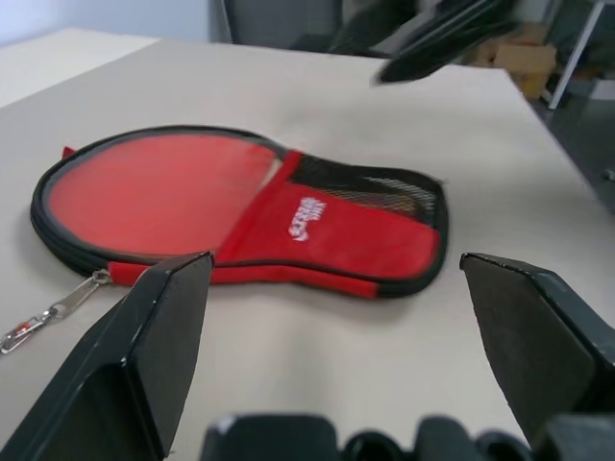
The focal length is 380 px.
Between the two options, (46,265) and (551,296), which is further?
(46,265)

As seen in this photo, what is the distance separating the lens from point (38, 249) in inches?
8.88

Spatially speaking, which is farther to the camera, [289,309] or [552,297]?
[289,309]

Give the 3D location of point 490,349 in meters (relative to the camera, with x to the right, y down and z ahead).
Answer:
(0.043, 0.027, 0.089)

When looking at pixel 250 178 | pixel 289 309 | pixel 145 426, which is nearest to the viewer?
pixel 145 426

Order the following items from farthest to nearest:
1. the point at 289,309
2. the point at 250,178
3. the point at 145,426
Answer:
the point at 250,178
the point at 289,309
the point at 145,426

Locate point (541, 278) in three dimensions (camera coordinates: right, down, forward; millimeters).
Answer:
(46, 9, 74)

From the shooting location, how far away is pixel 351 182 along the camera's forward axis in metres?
0.291

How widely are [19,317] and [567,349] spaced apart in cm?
22.5

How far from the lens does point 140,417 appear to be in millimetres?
62

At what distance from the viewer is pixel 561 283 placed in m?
0.072

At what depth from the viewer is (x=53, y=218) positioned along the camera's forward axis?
0.771 feet

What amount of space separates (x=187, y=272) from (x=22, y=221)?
0.228 metres

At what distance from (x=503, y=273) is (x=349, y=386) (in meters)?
0.106

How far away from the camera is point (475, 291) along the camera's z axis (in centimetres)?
10.0

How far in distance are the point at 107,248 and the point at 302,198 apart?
0.122 m

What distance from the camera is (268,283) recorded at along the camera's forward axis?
8.56 inches

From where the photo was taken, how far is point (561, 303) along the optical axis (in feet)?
0.221

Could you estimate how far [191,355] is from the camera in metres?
0.084

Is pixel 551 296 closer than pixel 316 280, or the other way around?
pixel 551 296

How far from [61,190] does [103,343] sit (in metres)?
0.248

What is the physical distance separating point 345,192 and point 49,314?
0.194m

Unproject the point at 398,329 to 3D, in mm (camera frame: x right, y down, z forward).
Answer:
(45, 49, 194)
